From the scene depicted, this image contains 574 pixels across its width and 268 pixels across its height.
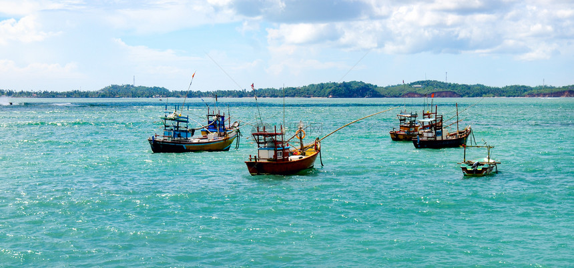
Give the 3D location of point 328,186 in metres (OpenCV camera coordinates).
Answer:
(2.84, 3.62, 34.81)

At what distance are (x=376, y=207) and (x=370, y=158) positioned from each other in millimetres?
20773

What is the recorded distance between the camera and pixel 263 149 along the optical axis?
38.6m

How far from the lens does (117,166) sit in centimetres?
4453

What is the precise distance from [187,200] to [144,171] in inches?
478

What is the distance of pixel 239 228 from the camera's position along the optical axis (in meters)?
25.1

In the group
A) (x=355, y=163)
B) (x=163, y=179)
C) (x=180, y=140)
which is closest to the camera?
(x=163, y=179)

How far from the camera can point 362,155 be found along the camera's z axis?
52.0 m

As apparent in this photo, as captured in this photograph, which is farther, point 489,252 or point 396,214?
point 396,214

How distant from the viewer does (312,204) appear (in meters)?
29.6

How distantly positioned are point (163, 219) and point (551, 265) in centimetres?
1827

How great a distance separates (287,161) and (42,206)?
1708 cm

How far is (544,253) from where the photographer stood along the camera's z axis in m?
21.7

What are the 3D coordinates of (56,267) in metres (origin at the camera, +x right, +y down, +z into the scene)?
(-9.22, 5.35, 20.14)

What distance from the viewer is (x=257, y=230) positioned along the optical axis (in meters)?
24.8

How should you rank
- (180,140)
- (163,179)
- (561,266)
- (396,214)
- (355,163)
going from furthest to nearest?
(180,140), (355,163), (163,179), (396,214), (561,266)

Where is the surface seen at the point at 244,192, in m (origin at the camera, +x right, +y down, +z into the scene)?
(-2.77, 3.82, 32.94)

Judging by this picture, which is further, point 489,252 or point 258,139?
point 258,139

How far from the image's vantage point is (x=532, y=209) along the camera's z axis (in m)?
28.5

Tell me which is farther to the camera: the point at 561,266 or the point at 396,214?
the point at 396,214

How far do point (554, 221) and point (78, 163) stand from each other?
1532 inches

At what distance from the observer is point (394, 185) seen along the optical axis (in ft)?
116

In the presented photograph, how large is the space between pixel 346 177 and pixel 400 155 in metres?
15.6
